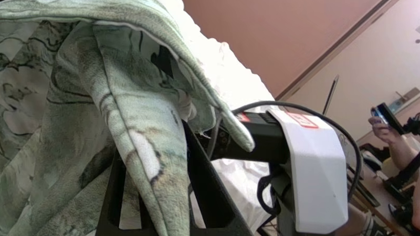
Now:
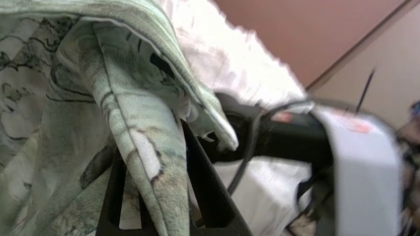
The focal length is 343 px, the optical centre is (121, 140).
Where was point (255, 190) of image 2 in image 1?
[229, 192]
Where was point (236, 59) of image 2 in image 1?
[210, 67]
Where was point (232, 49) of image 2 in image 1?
[207, 58]
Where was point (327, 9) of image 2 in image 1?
[295, 23]
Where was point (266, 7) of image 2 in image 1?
[238, 20]
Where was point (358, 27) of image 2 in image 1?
[322, 40]
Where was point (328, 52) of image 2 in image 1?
[296, 64]
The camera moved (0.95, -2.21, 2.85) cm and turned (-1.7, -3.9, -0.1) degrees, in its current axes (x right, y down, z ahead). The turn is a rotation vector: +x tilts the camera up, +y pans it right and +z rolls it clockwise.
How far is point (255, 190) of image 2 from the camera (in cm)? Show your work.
In image 1: (229, 192)
Lens distortion: small
With the camera's turn undone = (229, 192) rotated by (1.7, 3.9, 0.1) degrees = (255, 183)
Shift in y = 183 - 190 = -7 px, too small to triangulate
Depth: about 115.3 cm
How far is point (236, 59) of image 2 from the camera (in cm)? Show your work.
In image 1: (210, 67)
Lens distortion: small
With the camera's turn undone = (210, 67) rotated by (1.7, 3.9, 0.1) degrees = (236, 55)
Shift in y = 55 - 59 = -4 px, too small to triangulate
Depth: about 133.9 cm
